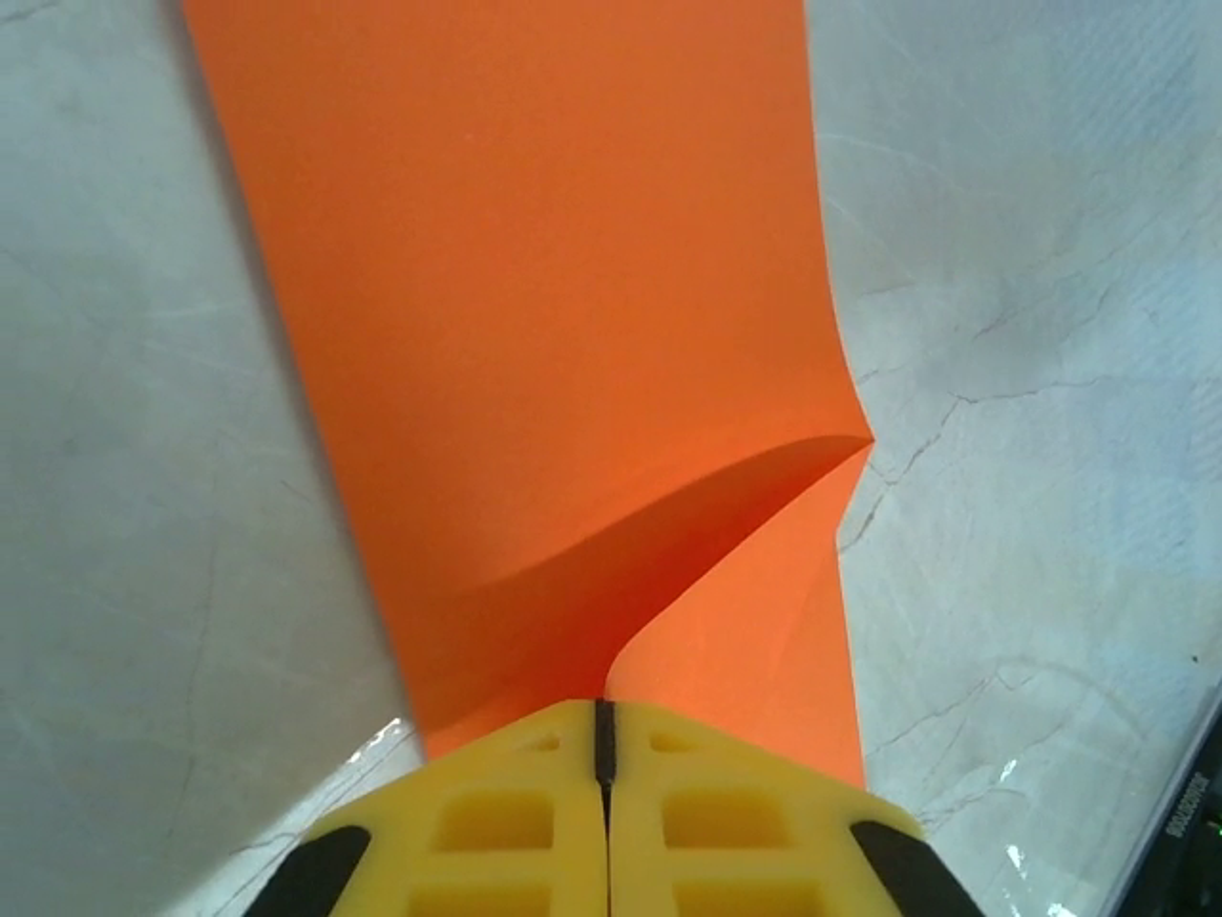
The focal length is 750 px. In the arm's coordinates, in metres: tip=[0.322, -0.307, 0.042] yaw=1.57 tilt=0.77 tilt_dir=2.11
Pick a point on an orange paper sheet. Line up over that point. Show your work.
Orange paper sheet: at (537, 214)
Going straight down, the gripper lands at: (509, 692)
Offset right in the picture: about 0.005 m
Offset up in the picture: about 0.069 m
Picture right, in the arm's axes = (cos(yaw), sin(yaw)) = (cos(1.57), sin(1.57)) = (0.001, 1.000)
Picture up, in the arm's axes = (-sin(yaw), cos(yaw)) = (-1.000, 0.001)
Move = offset right * picture right + offset up * picture up = 0.005 * (0.001, 1.000) + 0.069 * (-1.000, 0.001) = (-0.069, 0.005) m
Target = tip + move = (0.322, -0.307) + (-0.069, 0.005) = (0.253, -0.302) m
Distance to move = sqrt((-0.069)^2 + 0.005^2) = 0.069 m
Lined up to begin with (within 0.02 m)? 0.069 >= 0.02, so no
